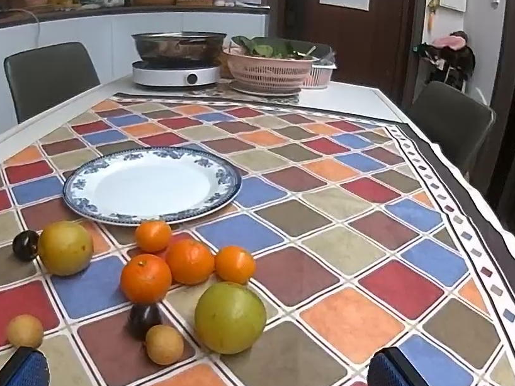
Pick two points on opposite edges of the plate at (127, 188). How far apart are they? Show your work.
Actual size ≈ 21.6 cm
Edge pixels: (63, 194), (240, 177)
Size in pixels = √((240 - 63)² + (194 - 177)²) = 178 px
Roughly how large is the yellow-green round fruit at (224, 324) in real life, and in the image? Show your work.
Actual size ≈ 4.6 cm
Edge pixels: (209, 348), (248, 289)
Size in pixels = √((248 - 209)² + (348 - 289)²) = 71 px
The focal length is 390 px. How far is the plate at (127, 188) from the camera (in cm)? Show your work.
Depth = focal length · actual size / size in pixels = 390 · 21.6 / 178 = 47.3 cm
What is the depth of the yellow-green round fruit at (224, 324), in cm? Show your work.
Depth = focal length · actual size / size in pixels = 390 · 4.6 / 71 = 25.3 cm
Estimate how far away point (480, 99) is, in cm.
163.1
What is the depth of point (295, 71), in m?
0.872
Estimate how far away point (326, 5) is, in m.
2.090
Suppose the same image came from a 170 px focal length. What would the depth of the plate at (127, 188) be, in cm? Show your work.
Depth = focal length · actual size / size in pixels = 170 · 21.6 / 178 = 20.6 cm
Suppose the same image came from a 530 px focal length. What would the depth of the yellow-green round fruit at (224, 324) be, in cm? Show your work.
Depth = focal length · actual size / size in pixels = 530 · 4.6 / 71 = 34.3 cm
